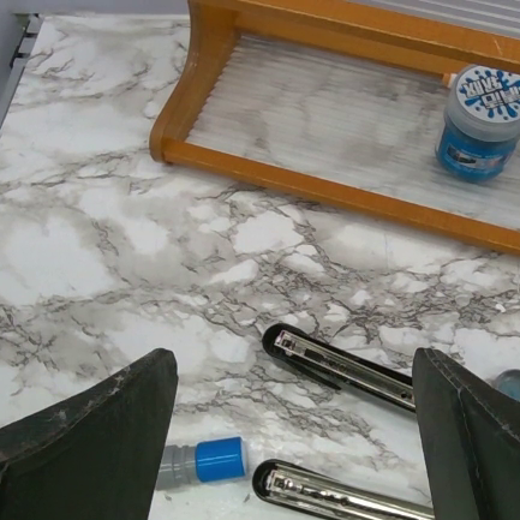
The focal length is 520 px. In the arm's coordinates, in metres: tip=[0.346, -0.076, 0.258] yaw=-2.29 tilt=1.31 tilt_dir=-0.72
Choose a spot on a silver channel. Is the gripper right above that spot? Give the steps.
Silver channel: pixel (300, 489)
Going straight down, the gripper lands at: (306, 467)
Gap right in the image: about -0.003 m
Gap up in the image: about -0.017 m
Image right, in the arm's axes = (cos(yaw), sin(yaw)) = (cos(-2.29), sin(-2.29)) = (-0.659, -0.752)
Image up, in the arm's axes = (-sin(yaw), cos(yaw)) = (0.752, -0.659)
Move = gap right * image right + gap up * image up = -0.003 * (-0.659, -0.752) + (-0.017) * (0.752, -0.659) = (-0.011, 0.013) m
Target = tip + move = (0.346, -0.076) + (-0.011, 0.013) = (0.335, -0.063) m
Distance to move = sqrt((-0.011)^2 + 0.013^2) = 0.017 m
Lined up (within 0.02 m)? 0.017 < 0.02, so yes
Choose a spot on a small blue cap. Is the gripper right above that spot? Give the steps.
Small blue cap: pixel (220, 455)
Going straight down, the gripper lands at: (306, 467)
Gap right in the image: about -0.057 m
Gap up in the image: about 0.004 m
Image right, in the arm's axes = (cos(yaw), sin(yaw)) = (cos(-2.29), sin(-2.29)) = (-0.659, -0.752)
Image up, in the arm's axes = (-sin(yaw), cos(yaw)) = (0.752, -0.659)
Move = gap right * image right + gap up * image up = -0.057 * (-0.659, -0.752) + 0.004 * (0.752, -0.659) = (0.041, 0.040) m
Target = tip + move = (0.346, -0.076) + (0.041, 0.040) = (0.387, -0.036) m
Distance to move = sqrt(0.041^2 + 0.040^2) = 0.057 m
Lined up (within 0.02 m)? 0.057 >= 0.02, so no
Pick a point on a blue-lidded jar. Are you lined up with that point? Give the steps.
Blue-lidded jar: pixel (491, 99)
Going straight down, the gripper lands at: (306, 467)
Gap right in the image: about 0.141 m
Gap up in the image: about 0.256 m
Image right, in the arm's axes = (cos(yaw), sin(yaw)) = (cos(-2.29), sin(-2.29)) = (-0.659, -0.752)
Image up, in the arm's axes = (-sin(yaw), cos(yaw)) = (0.752, -0.659)
Move = gap right * image right + gap up * image up = 0.141 * (-0.659, -0.752) + 0.256 * (0.752, -0.659) = (0.100, -0.275) m
Target = tip + move = (0.346, -0.076) + (0.100, -0.275) = (0.446, -0.351) m
Distance to move = sqrt(0.100^2 + (-0.275)^2) = 0.293 m
Lined up (within 0.02 m)? 0.293 >= 0.02, so no
